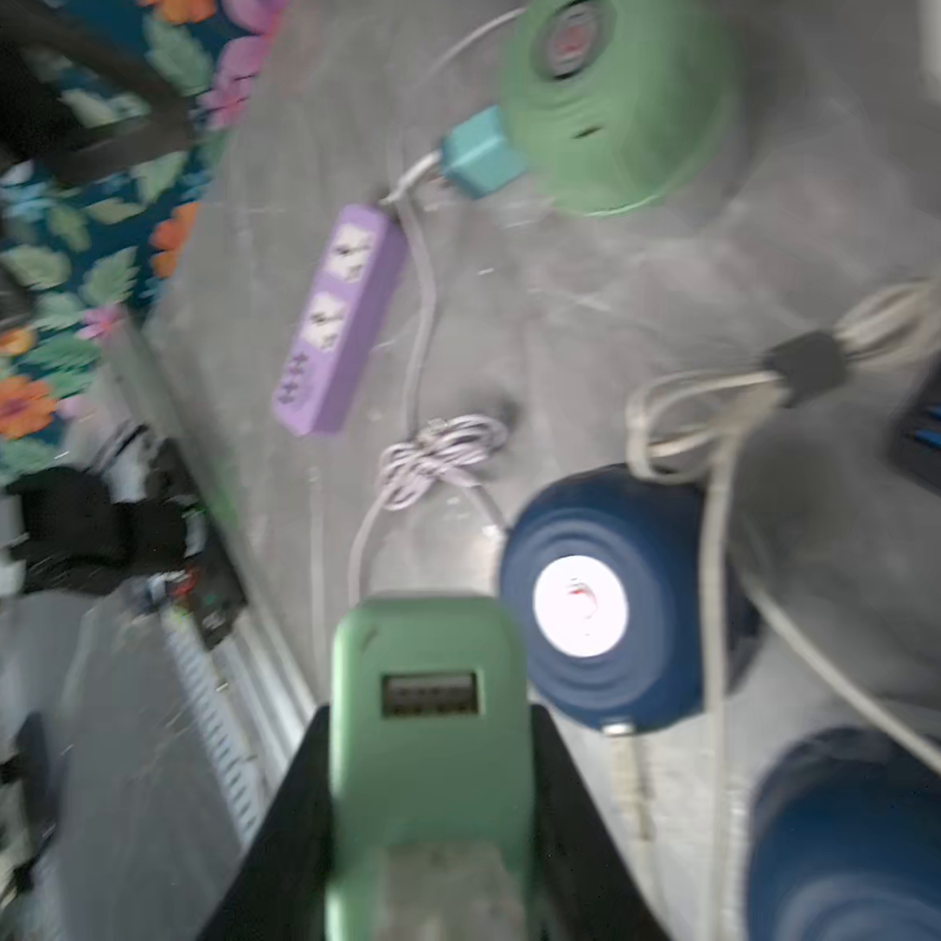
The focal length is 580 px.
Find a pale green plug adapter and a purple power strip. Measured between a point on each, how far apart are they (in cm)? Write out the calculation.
Pale green plug adapter: at (426, 693), depth ≈ 7.8 cm
Purple power strip: at (340, 325), depth ≈ 41.5 cm
Difference across the image ≈ 10.6 cm
Depth difference = 41.5 - 7.8 = 33.7 cm
Straight-line distance = sqrt(difference across the image^2 + depth difference^2) = sqrt(10.6^2 + 33.7^2) = 35.3 cm
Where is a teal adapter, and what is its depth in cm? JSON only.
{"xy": [481, 159], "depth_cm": 34.3}
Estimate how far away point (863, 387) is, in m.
0.245
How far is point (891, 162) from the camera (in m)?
0.248
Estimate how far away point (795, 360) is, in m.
0.213
